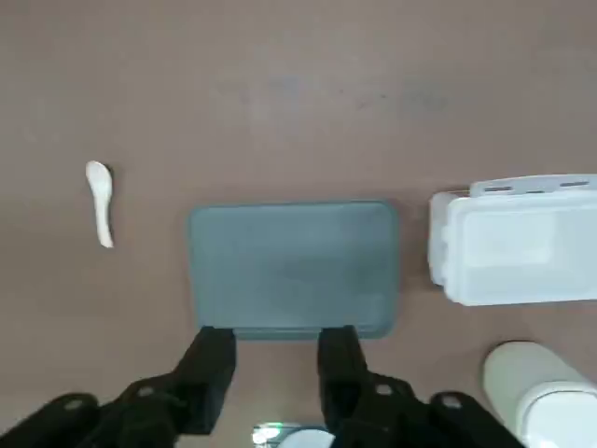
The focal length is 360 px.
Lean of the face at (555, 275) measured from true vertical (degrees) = 3
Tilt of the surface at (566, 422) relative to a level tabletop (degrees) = 4
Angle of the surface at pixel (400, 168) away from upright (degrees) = 90
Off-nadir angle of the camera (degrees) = 13
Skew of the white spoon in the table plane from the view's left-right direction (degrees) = 89
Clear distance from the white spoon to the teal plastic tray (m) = 0.134
